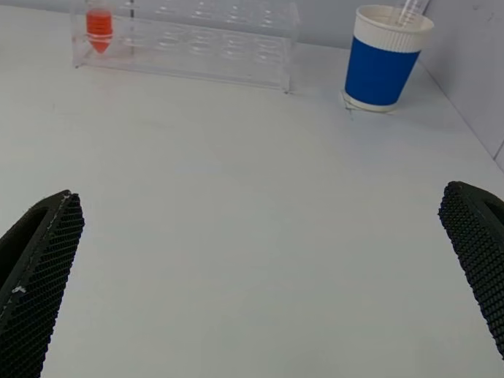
[request] The gripper's maximum opening is 3.6 cm. Is the blue-sleeved white paper cup narrow enough to go between the fingers?
[reply] no
[request] Camera stays still; the blue-sleeved white paper cup moves. Right or left to be horizontally centred?
[reply] left
